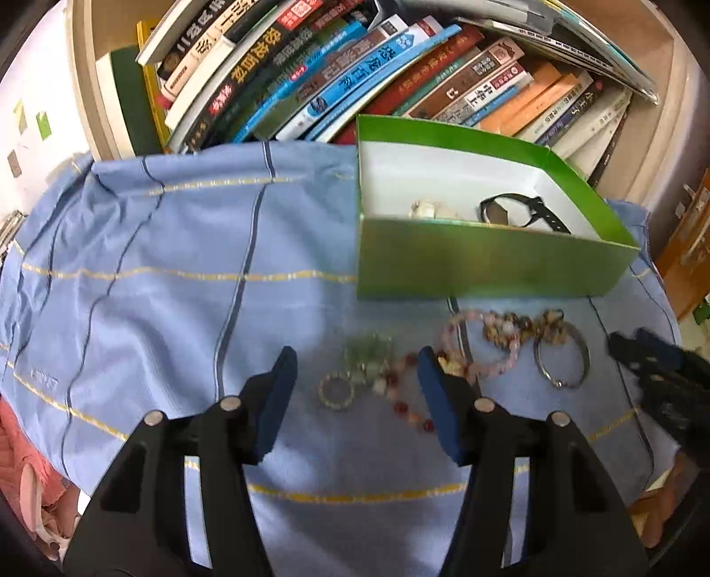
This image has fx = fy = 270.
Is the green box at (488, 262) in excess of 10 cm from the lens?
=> yes
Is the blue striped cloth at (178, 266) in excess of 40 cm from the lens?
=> no
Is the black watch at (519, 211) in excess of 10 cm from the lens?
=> yes
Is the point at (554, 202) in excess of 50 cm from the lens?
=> no
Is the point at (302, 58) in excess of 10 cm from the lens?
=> yes
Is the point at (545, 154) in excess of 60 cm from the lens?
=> no
